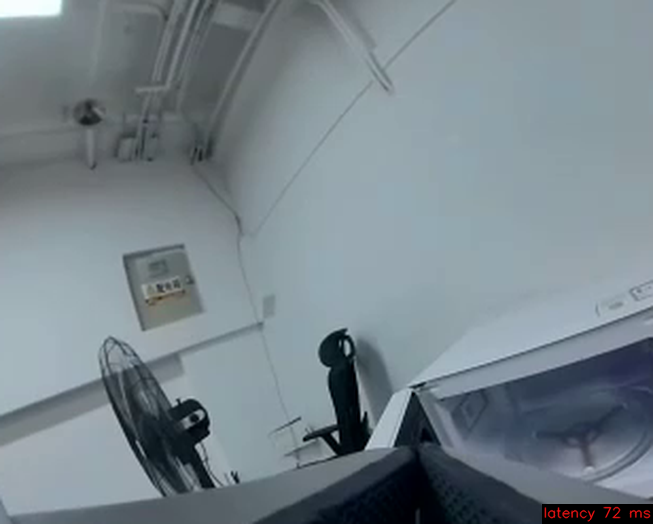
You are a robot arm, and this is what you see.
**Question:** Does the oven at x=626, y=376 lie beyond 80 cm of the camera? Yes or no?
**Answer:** no

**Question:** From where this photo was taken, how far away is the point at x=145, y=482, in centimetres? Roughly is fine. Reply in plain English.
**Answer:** Along the camera's viewing axis, the point at x=145, y=482 is 196 cm out.

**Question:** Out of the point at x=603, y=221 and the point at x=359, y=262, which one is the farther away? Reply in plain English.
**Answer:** Measured from the camera, the farther of the point at x=603, y=221 and the point at x=359, y=262 is the point at x=359, y=262.

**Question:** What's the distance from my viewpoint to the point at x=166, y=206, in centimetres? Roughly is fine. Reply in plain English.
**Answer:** The distance from the camera to the point at x=166, y=206 is 279 cm.

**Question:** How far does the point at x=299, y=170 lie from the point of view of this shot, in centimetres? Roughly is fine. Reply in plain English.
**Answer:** From where the picture was taken, the point at x=299, y=170 is about 212 cm away.

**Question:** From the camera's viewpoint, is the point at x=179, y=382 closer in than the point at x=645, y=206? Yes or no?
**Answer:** no

